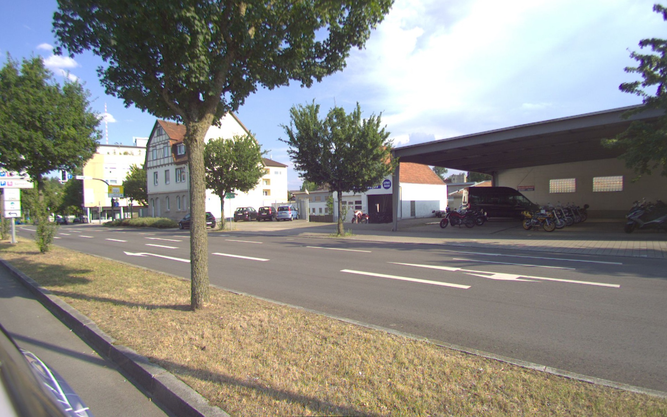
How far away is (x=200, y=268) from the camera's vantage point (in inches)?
369

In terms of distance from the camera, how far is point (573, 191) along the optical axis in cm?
3117

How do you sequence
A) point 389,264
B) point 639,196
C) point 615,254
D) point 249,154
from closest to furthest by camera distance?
1. point 389,264
2. point 615,254
3. point 249,154
4. point 639,196

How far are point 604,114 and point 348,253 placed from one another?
39.9ft

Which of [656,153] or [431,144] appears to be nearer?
[656,153]

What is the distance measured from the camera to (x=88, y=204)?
215 ft

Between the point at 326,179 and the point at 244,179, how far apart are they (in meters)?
8.27

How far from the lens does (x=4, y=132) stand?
9807 mm

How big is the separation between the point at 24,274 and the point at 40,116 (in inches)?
200

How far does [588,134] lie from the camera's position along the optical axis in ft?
58.6

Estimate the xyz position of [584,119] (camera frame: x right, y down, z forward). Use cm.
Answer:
(1090, -366, 1476)

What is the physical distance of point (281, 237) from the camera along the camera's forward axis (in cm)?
2039

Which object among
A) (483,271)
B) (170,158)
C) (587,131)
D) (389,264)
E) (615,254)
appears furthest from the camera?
(170,158)

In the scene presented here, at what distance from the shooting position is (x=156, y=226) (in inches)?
1318

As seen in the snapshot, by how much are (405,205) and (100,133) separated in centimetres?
2536

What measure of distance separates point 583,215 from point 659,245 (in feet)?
48.3

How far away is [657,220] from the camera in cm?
1507

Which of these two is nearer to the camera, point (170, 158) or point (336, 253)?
point (336, 253)

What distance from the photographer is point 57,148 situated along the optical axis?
10.5 meters

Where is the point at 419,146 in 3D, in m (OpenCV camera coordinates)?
(5.17, -3.32, 19.55)

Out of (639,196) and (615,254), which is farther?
(639,196)

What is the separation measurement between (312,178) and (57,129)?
11.7m

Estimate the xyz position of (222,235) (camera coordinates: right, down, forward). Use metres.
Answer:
(-7.29, 1.87, 23.89)
